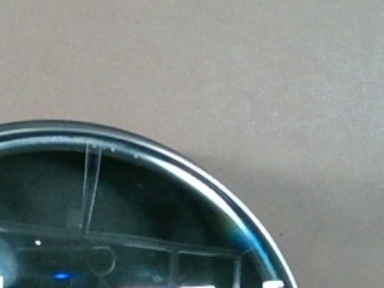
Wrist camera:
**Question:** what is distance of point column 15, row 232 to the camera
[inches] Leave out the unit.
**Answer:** 7.5

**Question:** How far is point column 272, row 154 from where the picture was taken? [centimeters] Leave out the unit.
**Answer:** 27.3

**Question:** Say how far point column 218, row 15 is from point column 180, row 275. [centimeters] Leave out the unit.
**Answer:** 12.5

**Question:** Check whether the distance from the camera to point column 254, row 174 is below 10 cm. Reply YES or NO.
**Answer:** NO

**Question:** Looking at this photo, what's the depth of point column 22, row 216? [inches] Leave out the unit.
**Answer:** 7.5

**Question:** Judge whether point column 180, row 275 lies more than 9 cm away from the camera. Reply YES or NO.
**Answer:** YES

